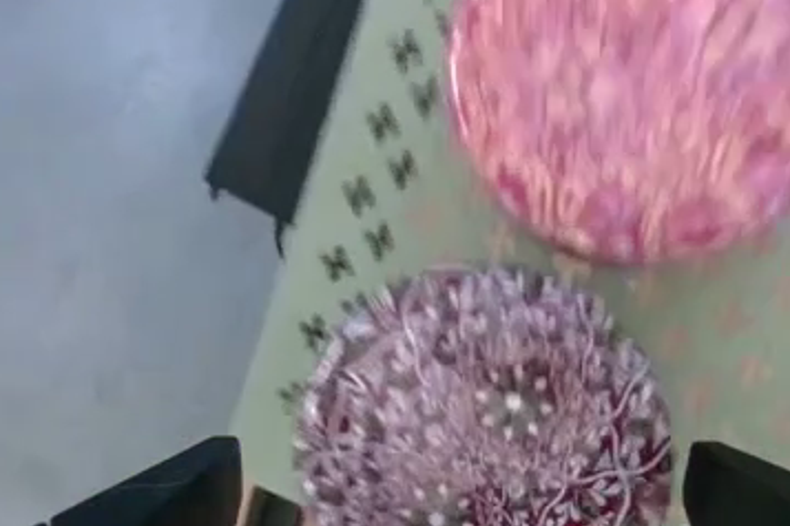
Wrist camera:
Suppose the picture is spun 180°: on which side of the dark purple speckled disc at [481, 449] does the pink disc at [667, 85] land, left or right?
Left
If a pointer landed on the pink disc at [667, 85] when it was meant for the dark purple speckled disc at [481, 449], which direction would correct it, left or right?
Left
